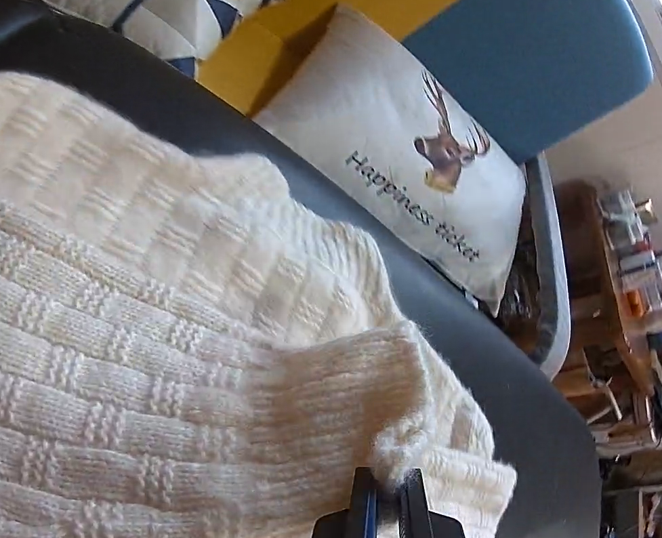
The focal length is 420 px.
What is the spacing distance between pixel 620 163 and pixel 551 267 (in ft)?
2.329

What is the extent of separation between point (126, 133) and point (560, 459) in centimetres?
56.8

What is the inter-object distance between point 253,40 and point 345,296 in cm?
58.0

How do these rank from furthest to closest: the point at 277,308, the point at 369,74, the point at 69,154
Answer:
the point at 369,74, the point at 277,308, the point at 69,154

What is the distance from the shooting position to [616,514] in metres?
1.715

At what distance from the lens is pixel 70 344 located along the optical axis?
0.135 meters

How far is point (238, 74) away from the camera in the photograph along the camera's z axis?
573 millimetres

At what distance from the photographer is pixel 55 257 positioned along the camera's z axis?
5.68 inches

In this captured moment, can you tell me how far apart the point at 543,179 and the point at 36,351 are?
0.897 metres

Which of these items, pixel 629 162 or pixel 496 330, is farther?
pixel 629 162

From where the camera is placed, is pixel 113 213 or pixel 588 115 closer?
pixel 113 213

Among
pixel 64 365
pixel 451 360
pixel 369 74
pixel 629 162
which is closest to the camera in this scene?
pixel 64 365

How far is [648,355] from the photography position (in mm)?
1155

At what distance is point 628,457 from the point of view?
1976 mm

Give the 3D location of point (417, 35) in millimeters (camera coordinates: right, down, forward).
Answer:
(134, -430, 657)

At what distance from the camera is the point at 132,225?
0.596 feet

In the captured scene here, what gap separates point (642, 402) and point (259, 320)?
1683 mm

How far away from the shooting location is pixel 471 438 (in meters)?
0.288

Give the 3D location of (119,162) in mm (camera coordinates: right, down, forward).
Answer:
(-104, -58, 184)

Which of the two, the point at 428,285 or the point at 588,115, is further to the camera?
the point at 588,115

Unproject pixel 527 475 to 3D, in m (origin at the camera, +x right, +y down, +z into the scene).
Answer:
(0.208, 0.213, 0.366)

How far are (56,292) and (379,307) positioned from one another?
0.629ft

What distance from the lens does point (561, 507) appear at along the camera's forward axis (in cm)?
40.4
